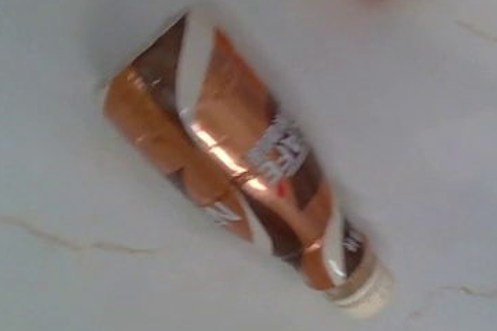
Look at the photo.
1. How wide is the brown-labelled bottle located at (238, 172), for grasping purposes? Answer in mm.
Roughly 51 mm
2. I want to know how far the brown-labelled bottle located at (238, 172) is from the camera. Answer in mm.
Roughly 216 mm
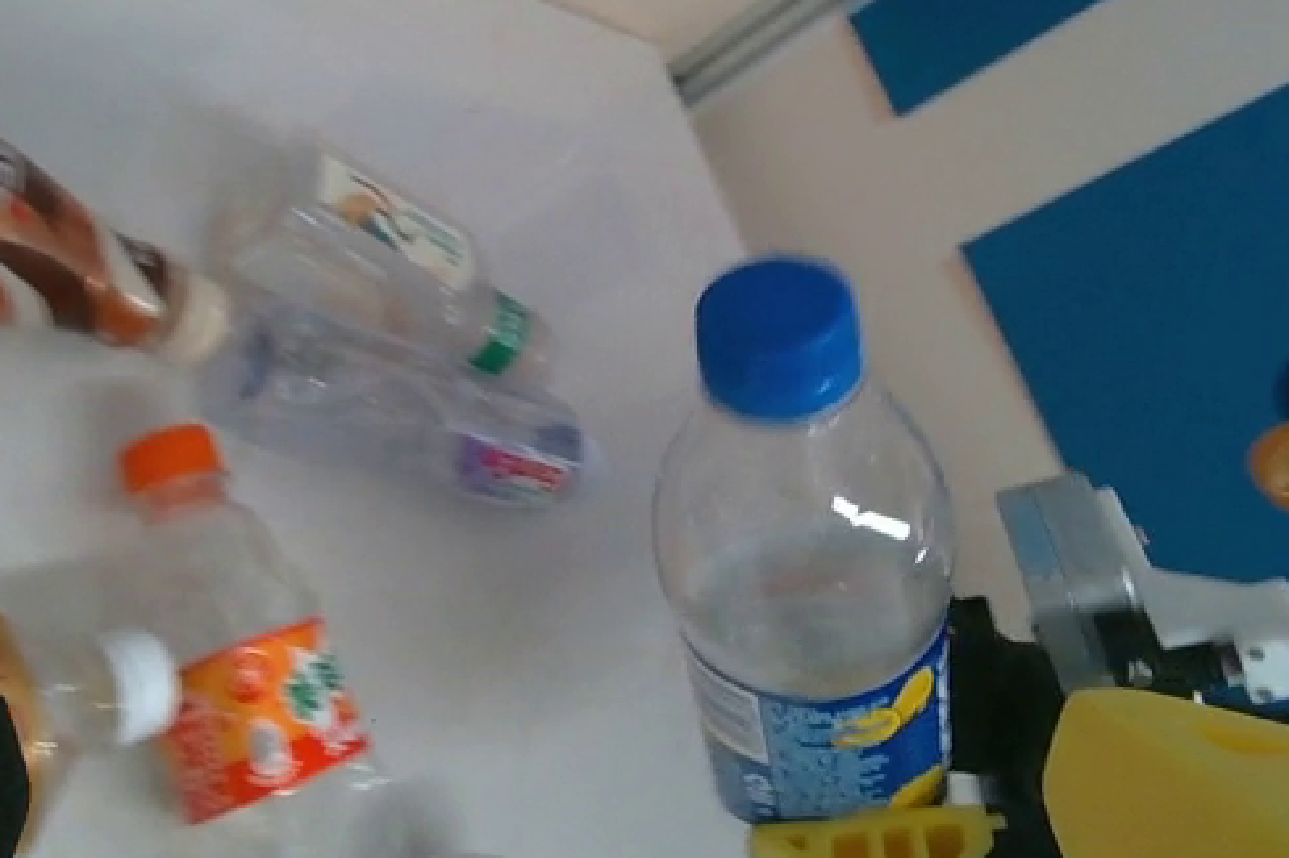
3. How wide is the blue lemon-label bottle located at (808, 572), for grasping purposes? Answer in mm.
Roughly 65 mm
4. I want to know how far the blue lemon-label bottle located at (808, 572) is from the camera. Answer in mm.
Roughly 221 mm
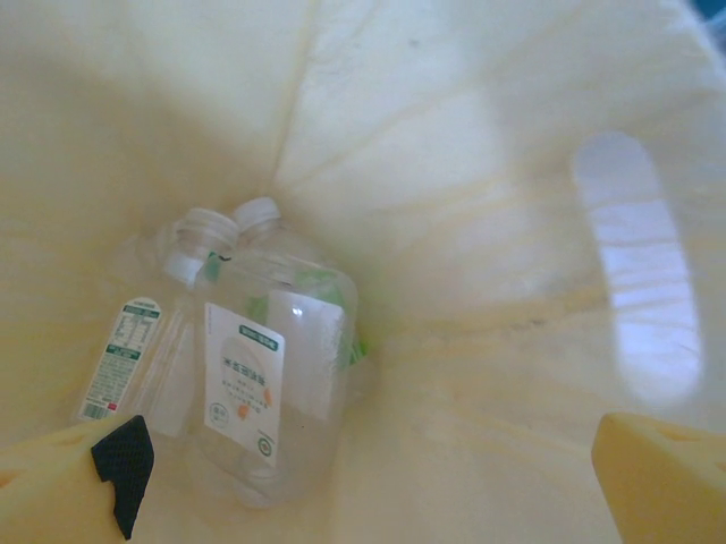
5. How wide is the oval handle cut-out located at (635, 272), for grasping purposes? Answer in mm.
Roughly 26 mm
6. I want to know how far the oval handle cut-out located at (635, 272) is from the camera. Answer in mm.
Roughly 144 mm
